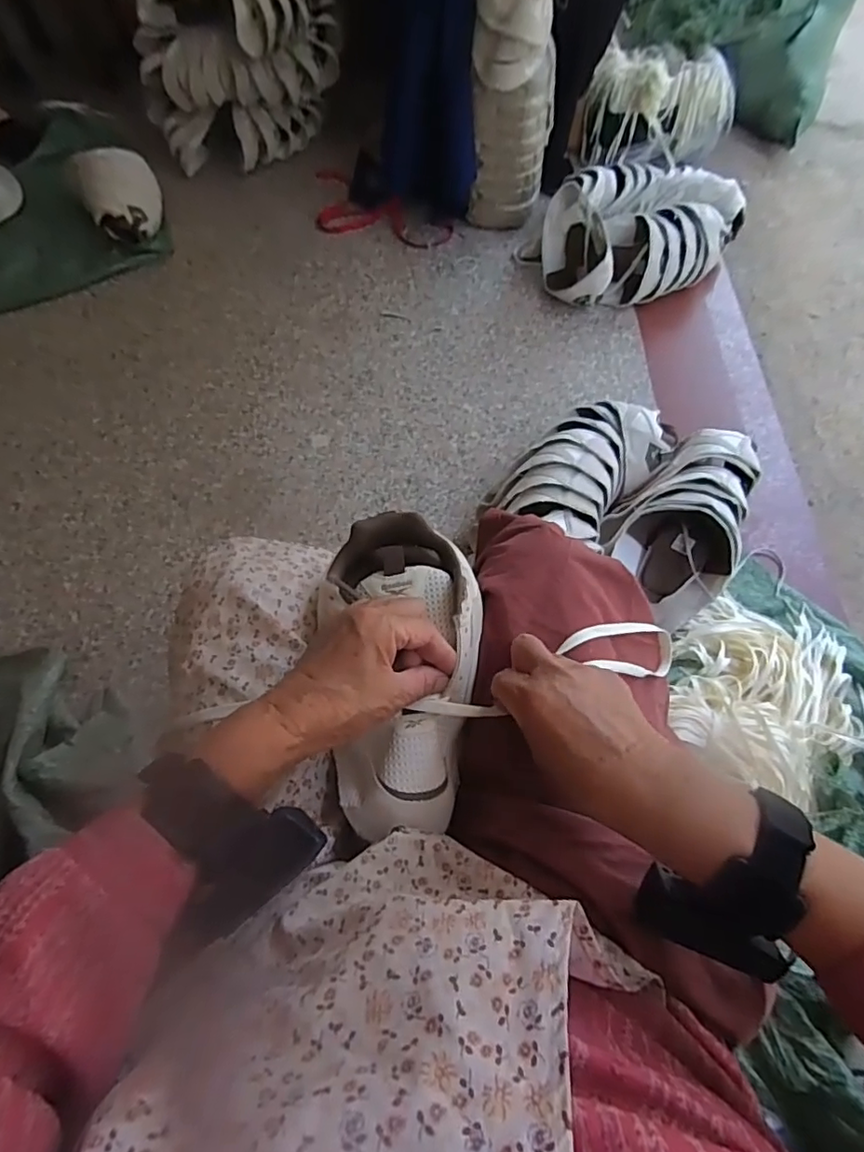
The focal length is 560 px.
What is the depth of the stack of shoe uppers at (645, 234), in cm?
115.8
